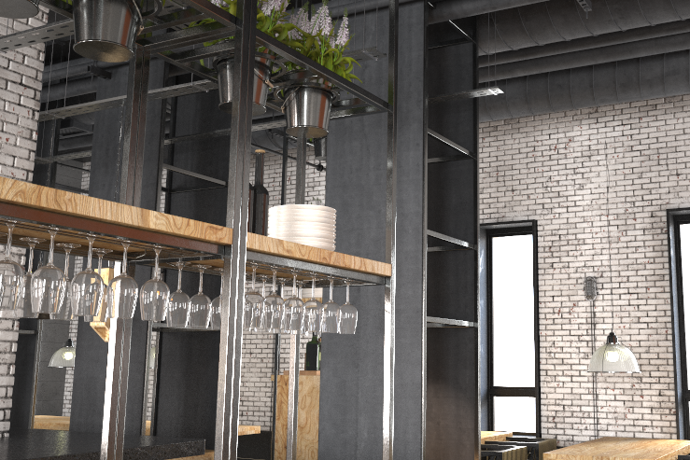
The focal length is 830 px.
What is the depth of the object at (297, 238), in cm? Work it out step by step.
Edges: (268, 235), (335, 234)
Real span ≈ 33.1 cm
Apparent span = √((335 − 268)² + (235 − 234)²) = 67 px
Depth = focal length × real span / apparent span = 830 × 33.1 / 67 = 410.0 cm
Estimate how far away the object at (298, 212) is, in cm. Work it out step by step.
Edges: (268, 212), (336, 212)
Real span ≈ 33.2 cm
Apparent span = 336 − 268 = 68 px
Depth = focal length × real span / apparent span = 830 × 33.2 / 68 = 405.2 cm
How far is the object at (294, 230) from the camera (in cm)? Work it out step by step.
Edges: (268, 232), (335, 229)
Real span ≈ 33.2 cm
Apparent span = √((335 − 268)² + (232 − 229)²) = 67 px
Depth = focal length × real span / apparent span = 830 × 33.2 / 67 = 411.3 cm
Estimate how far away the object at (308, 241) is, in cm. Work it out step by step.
Edges: (275, 238), (334, 236)
Real span ≈ 29.0 cm
Apparent span = √((334 − 275)² + (238 − 236)²) = 59 px
Depth = focal length × real span / apparent span = 830 × 29.0 / 59 = 408.0 cm
